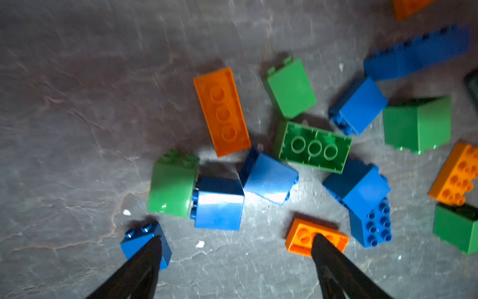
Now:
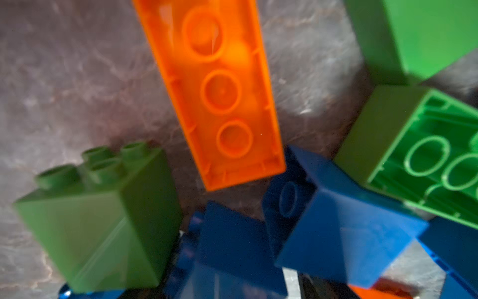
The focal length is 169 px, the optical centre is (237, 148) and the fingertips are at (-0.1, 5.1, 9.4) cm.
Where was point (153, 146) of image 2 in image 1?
[189, 141]
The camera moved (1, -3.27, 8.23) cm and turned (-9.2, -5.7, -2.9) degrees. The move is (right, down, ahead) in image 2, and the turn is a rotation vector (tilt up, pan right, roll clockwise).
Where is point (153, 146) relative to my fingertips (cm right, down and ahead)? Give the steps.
Match in image 1: (189, 141)
Lens distortion: small
With the camera's turn undone = (189, 141) rotated by (9.2, 5.7, 2.9) degrees = (207, 112)
Disparity in x = 207 - 153 = 54 px
Pixels from centre = 207 - 237 = -30 px
Depth = (focal length * move right - pixels from centre * move ahead) / disparity = (169 * 1 - (-30) * 8.23) / 54 = (169 - (-246.9)) / 54 = 415.9 / 54 = 7.7 cm
Right of the camera = (x - centre x) * depth / focal length = (153 - 237) * 7.7 / 169 = -3.8 cm
Down from the camera = (y - centre y) * depth / focal length = (146 - 148) * 7.7 / 169 = -0.1 cm
From the fingertips = (right, down, depth) - fingertips = (-3.8, -0.1, 7.7) - (-0.1, 5.1, 9.4) = (-3.7, -5.2, -1.7) cm
Between the fingers? no
